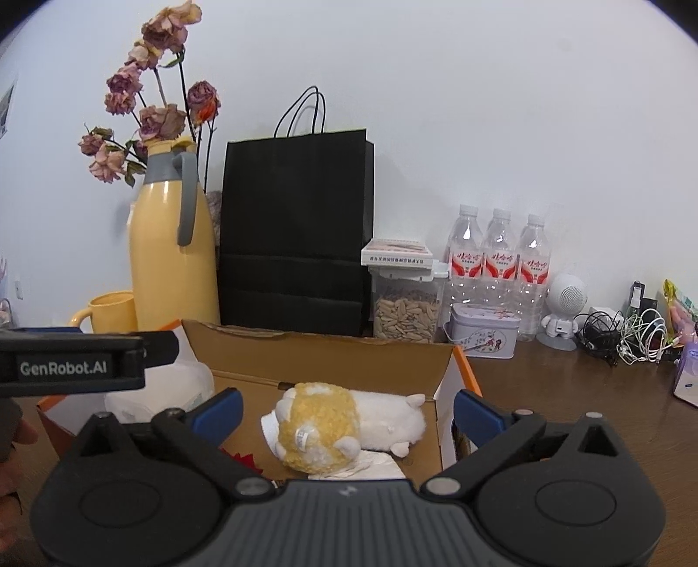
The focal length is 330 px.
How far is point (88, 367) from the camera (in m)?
0.091
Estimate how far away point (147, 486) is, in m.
0.048
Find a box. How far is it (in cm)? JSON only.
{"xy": [485, 331], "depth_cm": 45.0}
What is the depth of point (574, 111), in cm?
41.9
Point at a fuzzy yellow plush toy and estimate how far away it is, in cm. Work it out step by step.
Location: (318, 416)
Opposite edges: (278, 428), (358, 428)
Size in the image = 358 - 278 = 80 px
Real size ≈ 5.2 cm
Depth = focal length × real size / size in the image = 330 × 5.2 / 80 = 21.4 cm
